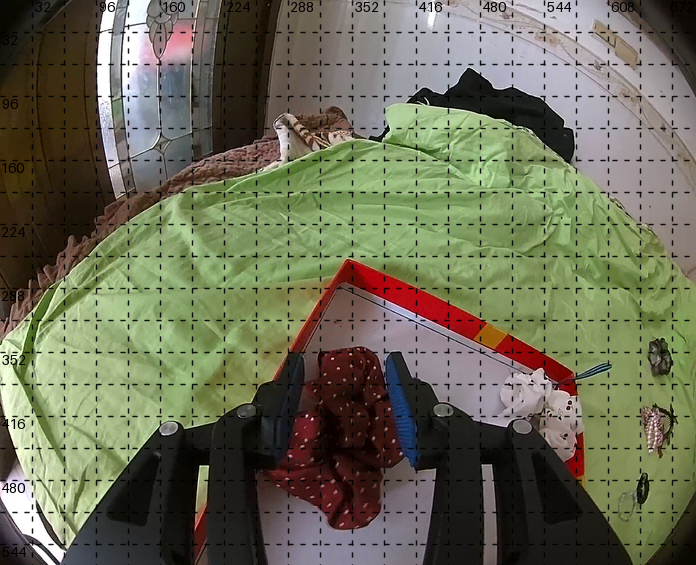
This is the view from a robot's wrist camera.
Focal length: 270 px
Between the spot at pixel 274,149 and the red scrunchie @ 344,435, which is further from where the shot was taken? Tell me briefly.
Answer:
The spot at pixel 274,149, by depth.
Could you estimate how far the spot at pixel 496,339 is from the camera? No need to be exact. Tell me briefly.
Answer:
Roughly 20 centimeters.
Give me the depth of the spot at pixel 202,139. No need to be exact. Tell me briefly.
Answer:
64 centimeters from the camera.
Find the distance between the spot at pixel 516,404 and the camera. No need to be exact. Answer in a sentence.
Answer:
The depth is 15 centimeters.
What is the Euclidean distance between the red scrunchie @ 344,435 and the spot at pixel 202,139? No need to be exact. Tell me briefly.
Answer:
Estimated: 86 centimeters.
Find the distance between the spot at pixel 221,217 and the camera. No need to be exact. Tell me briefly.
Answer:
About 24 centimeters from the camera.
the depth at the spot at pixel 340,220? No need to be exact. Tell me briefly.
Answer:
31 centimeters.
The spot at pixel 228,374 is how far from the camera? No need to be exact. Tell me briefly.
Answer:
Depth: 15 centimeters.
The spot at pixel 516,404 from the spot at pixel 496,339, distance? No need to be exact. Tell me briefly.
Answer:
~7 centimeters
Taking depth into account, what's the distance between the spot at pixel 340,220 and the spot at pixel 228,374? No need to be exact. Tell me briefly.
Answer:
About 22 centimeters, straight-line.
